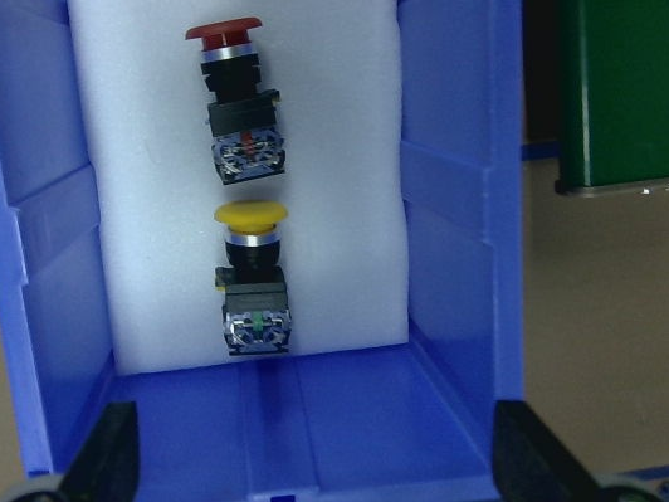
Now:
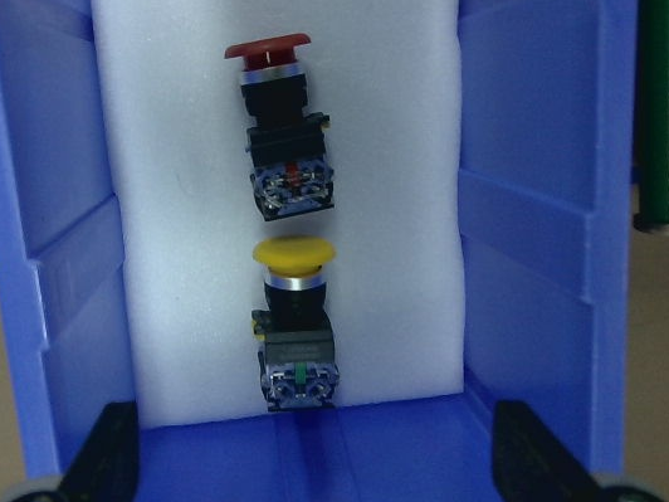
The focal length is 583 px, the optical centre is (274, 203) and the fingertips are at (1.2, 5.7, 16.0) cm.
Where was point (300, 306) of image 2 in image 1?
[256, 260]
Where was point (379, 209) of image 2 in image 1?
[329, 176]
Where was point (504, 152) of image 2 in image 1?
[432, 122]
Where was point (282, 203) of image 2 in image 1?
[238, 168]
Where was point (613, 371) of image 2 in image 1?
[511, 305]
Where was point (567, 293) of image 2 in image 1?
[475, 239]
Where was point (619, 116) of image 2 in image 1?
[509, 85]
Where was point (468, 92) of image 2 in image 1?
[407, 70]
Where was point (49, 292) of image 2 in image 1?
[28, 236]
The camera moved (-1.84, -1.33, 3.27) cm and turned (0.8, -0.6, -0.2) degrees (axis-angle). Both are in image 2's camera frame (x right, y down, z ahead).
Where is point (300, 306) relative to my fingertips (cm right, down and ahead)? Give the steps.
In image 1: (256, 260)
Lens distortion: small
Without the rotation = (256, 260) rotated by (-0.8, 0.6, 0.2) degrees = (262, 268)
Parallax in x = 262 - 300 = -38 px
Pixels from centre = 262 - 274 = -12 px
Depth = (focal length × move right - pixels from centre × move ahead) / parallax = (583 × (-1.84) - (-12) × 3.27) / (-38) = (-1072.72 - (-39.24)) / (-38) = -1033.48 / (-38) = 27.2 cm
Right of the camera = (x - centre x) × depth / focal length = (300 - 274) × 27.2 / 583 = 1.2 cm
Down from the camera = (y - centre y) × depth / focal length = (306 - 203) × 27.2 / 583 = 4.8 cm
From the fingertips = (right, down, depth) - fingertips = (1.2, 4.8, 27.2) - (1.2, 5.7, 16.0) = (0.0, -0.9, 11.2) cm
Is that point where the fingertips would close? no
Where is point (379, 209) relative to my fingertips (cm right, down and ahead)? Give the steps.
In image 1: (329, 176)
Lens distortion: small
Without the rotation = (329, 176) rotated by (-0.8, 0.6, 0.2) degrees = (335, 184)
Parallax in x = 335 - 379 = -44 px
Pixels from centre = 335 - 274 = 61 px
Depth = (focal length × move right - pixels from centre × move ahead) / parallax = (583 × (-1.84) - 61 × 3.27) / (-44) = (-1072.72 - 199.47) / (-44) = -1272.19 / (-44) = 28.9 cm
Right of the camera = (x - centre x) × depth / focal length = (379 - 274) × 28.9 / 583 = 5.2 cm
Down from the camera = (y - centre y) × depth / focal length = (209 - 203) × 28.9 / 583 = 0.3 cm
From the fingertips = (right, down, depth) - fingertips = (5.2, 0.3, 28.9) - (1.2, 5.7, 16.0) = (4.0, -5.4, 12.9) cm
Is that point where the fingertips would close? no
